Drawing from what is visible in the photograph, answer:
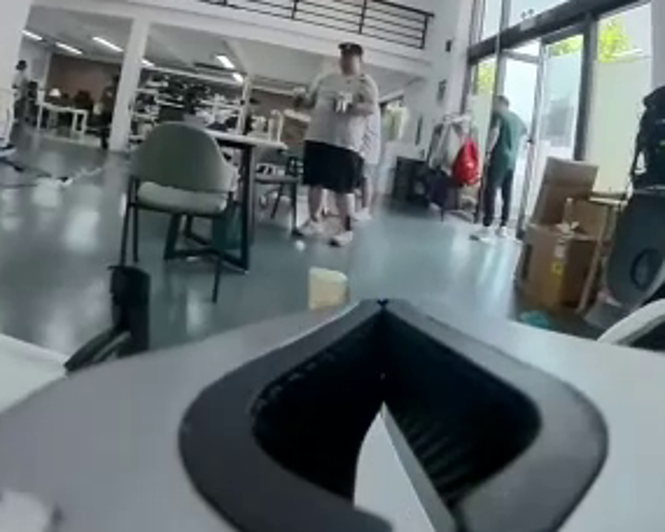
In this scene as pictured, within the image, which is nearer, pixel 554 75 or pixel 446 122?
pixel 554 75

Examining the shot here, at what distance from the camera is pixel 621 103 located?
7.548ft

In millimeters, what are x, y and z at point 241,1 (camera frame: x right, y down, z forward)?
(-1772, -4429, 4939)

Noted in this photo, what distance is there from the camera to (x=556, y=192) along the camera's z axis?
218.3 centimetres

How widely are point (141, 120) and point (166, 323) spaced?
214.94 inches

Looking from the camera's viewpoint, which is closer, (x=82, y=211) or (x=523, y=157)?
(x=82, y=211)

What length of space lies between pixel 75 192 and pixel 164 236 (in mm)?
1326

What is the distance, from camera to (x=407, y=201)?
18.317ft

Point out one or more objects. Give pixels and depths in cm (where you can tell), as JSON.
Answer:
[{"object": "grey chair", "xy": [180, 183], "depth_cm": 141.9}, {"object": "backpack", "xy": [663, 134]}, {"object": "hall", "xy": [337, 138]}]

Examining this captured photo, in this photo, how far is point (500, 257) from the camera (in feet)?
10.258

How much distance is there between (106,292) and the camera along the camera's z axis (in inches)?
62.06

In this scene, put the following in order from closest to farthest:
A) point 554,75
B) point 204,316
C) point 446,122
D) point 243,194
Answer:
point 204,316
point 243,194
point 554,75
point 446,122

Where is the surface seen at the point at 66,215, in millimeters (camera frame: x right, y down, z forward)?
(-1892, -217, 2293)

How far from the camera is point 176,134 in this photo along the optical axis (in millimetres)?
1327

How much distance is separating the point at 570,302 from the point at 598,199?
729 millimetres

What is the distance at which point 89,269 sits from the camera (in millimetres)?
1728

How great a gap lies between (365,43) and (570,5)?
370.1cm

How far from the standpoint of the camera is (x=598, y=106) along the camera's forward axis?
8.386 ft
